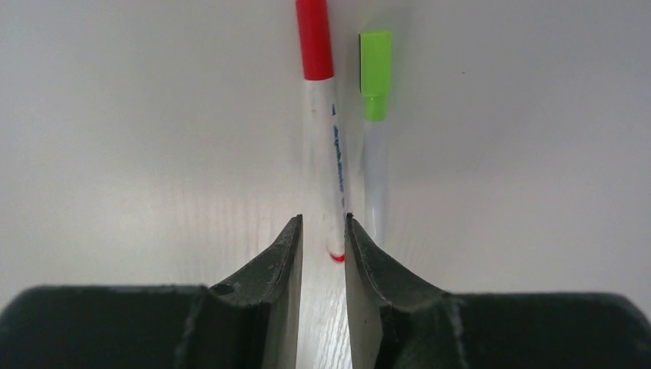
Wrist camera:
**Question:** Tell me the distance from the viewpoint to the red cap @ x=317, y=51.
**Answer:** 5.2 inches or so.

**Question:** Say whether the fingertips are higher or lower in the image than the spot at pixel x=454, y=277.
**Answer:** In the image, the fingertips appear higher than the spot at pixel x=454, y=277.

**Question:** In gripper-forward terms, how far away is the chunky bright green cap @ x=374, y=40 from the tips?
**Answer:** 1.7 inches along the approach axis.

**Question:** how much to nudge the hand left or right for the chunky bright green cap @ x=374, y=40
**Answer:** Should be 0.8 inches right.

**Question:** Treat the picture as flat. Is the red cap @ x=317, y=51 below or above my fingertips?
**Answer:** In the picture, the red cap @ x=317, y=51 is above the fingertips.

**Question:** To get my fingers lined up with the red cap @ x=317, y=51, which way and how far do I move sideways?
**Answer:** 0.1 inches left, approximately.

